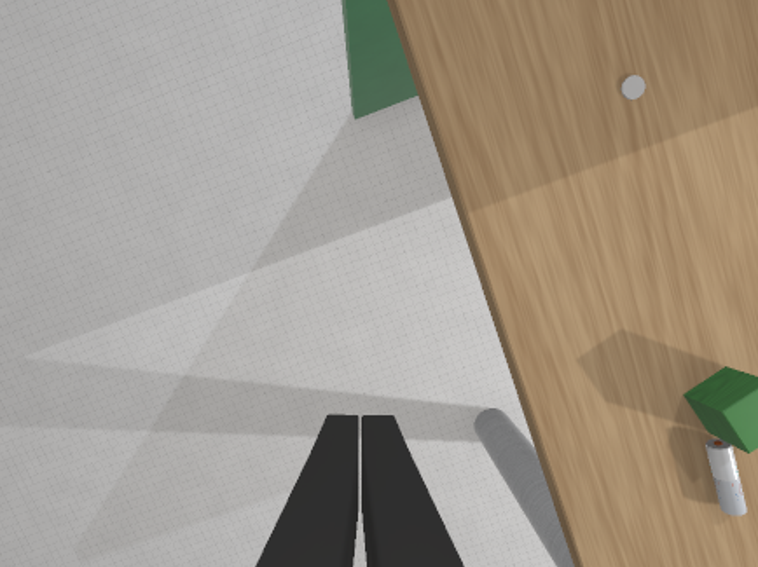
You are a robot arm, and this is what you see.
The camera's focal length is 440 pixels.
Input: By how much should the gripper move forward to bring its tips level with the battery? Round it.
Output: ~23cm.
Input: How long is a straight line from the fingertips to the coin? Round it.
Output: ~38cm.
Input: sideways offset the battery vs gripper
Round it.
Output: 32cm right.
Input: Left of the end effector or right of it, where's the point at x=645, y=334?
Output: Right.
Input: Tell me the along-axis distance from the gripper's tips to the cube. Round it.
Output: ~21cm.
